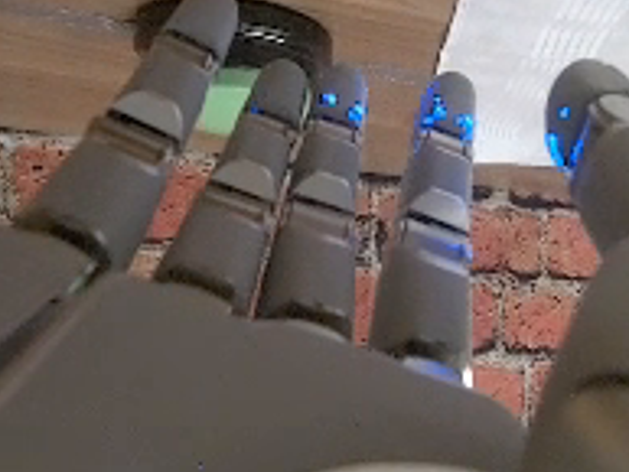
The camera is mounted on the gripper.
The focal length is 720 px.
Looking at this photo, what's the depth of pixel (92, 50), in meters? Reply in plain English.
Relative to the camera, pixel (92, 50) sits at a depth of 0.361 metres.

Guess how far pixel (66, 69) is from the lens. Give it in meters. Reply in plain English.
Pixel (66, 69) sits 0.398 metres from the camera.

Which would the camera see as farther away: pixel (17, 151) or pixel (529, 96)? Reply in plain English.
Of pixel (17, 151) and pixel (529, 96), the one with the larger depth is pixel (17, 151).

Is it more than 1.2 metres from the camera to pixel (523, 193)? True or false?
false

Does pixel (624, 27) appear deeper in the image than pixel (4, 79)? True or false?
false

Distance between pixel (624, 27) and pixel (529, 96) please
Give it in meters. Reply in plain English.
As the crow flies, pixel (624, 27) to pixel (529, 96) is 0.105 metres.

Judging from the image, how far is pixel (4, 79) from pixel (92, 50), in meters? Reply in plain English.
Between pixel (4, 79) and pixel (92, 50), the distance is 0.091 metres.

